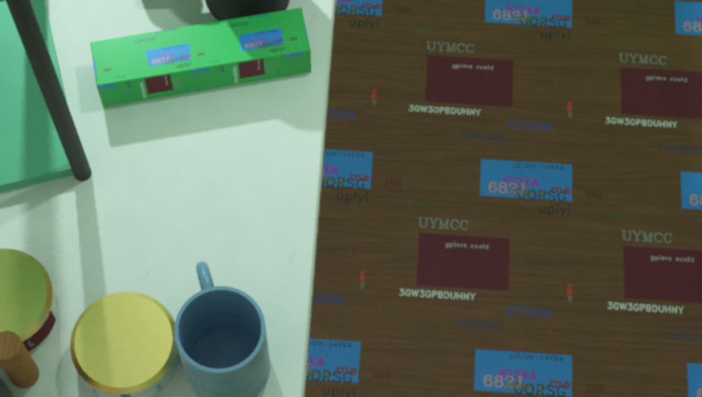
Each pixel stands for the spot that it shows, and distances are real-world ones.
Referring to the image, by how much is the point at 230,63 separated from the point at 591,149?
0.978 m

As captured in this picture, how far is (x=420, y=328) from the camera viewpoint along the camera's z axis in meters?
1.963

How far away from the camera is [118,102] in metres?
1.238

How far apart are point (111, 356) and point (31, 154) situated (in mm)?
205

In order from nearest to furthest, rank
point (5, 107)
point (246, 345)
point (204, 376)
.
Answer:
point (204, 376)
point (246, 345)
point (5, 107)

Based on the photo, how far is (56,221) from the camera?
1196 millimetres

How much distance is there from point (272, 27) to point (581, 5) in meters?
1.049

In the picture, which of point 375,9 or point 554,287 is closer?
point 554,287

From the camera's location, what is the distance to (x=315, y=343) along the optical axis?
6.406ft

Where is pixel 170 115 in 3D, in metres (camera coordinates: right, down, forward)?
(-0.157, -0.072, 1.238)

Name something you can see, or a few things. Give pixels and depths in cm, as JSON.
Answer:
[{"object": "box", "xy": [201, 57], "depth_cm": 121.7}, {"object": "can", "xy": [125, 346], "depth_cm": 111.6}]

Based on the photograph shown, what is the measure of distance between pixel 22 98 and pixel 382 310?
0.850 m

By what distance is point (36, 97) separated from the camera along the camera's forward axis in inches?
48.35

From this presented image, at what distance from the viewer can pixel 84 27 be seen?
1.273 metres

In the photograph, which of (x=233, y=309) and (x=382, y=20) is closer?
(x=233, y=309)

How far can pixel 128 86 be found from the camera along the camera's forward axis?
1216mm

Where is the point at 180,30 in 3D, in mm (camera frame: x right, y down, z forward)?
(-147, -145, 1227)

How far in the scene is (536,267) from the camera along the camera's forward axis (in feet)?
6.571
